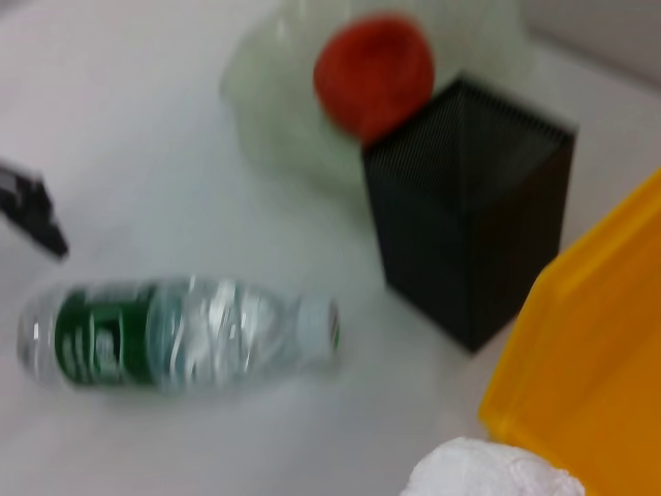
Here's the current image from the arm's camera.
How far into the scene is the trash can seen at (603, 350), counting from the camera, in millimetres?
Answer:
About 300mm.
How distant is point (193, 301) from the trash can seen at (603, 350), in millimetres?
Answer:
About 208mm.
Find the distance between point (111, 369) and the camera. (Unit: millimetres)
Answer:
About 334mm.
